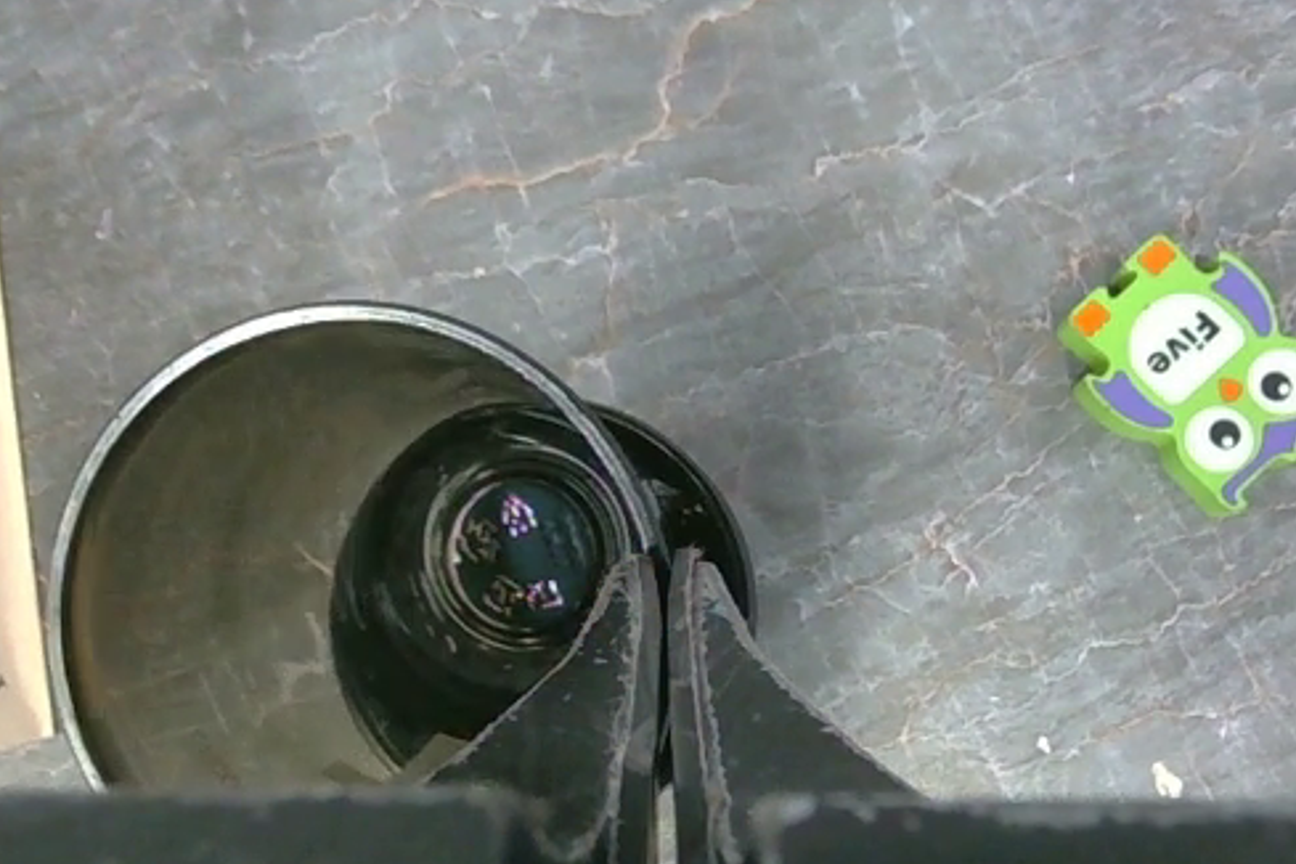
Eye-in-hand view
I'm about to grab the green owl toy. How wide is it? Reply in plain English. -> 67 mm, roughly.
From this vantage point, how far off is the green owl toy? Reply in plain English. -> It's 309 mm away.
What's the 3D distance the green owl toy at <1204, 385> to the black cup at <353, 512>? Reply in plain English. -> About 226 mm, straight-line.
